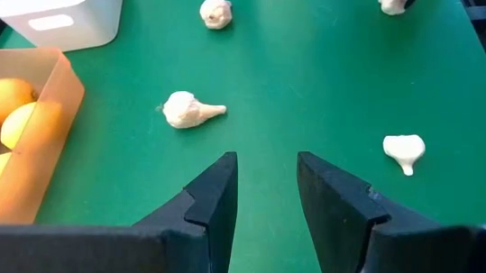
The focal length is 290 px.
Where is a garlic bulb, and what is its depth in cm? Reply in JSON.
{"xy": [215, 8], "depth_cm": 40.6}
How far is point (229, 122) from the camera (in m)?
0.35
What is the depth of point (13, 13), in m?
0.38
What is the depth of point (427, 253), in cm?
4.3
